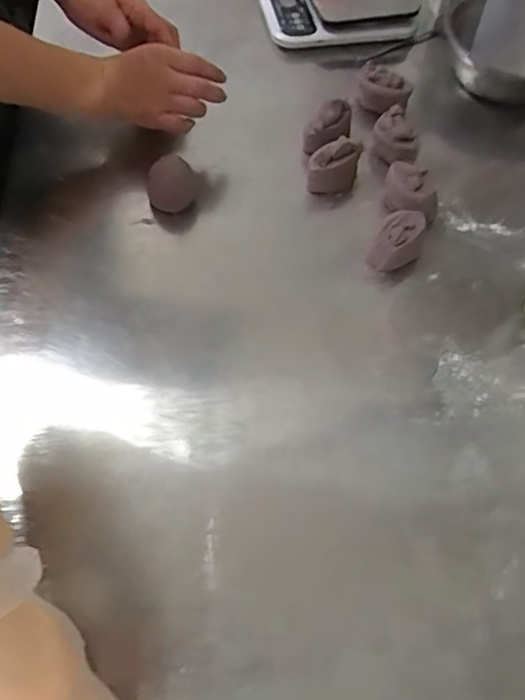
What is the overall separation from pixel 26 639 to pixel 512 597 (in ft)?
1.097

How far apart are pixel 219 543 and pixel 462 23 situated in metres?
0.740

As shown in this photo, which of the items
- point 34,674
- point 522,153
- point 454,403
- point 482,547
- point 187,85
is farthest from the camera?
point 522,153

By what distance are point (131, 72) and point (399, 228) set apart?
0.322 meters

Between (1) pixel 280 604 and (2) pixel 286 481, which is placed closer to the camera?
(1) pixel 280 604

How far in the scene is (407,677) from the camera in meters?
0.379

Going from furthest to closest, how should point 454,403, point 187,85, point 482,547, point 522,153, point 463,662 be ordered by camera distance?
point 522,153 → point 187,85 → point 454,403 → point 482,547 → point 463,662

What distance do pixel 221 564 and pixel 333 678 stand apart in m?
0.108

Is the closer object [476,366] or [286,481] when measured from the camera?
[286,481]

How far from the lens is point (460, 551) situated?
42.6cm

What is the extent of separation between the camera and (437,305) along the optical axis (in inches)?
21.67

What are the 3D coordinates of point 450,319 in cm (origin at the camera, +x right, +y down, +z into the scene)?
(18.7, -3.0, 55.0)

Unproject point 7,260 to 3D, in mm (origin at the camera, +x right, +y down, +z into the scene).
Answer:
(-266, -93, 575)

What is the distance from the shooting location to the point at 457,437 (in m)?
0.469

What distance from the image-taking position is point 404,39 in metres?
0.745

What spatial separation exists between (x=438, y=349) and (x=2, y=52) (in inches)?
19.22

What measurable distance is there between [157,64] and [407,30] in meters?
0.380

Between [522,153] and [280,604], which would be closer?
[280,604]

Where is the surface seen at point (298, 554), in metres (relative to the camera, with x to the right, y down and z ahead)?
(0.027, 0.155, 0.419)

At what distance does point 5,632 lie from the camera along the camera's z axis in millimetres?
306

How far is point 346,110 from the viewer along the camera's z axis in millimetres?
619

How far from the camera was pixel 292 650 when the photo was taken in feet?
1.247

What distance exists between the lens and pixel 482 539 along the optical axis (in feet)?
1.413
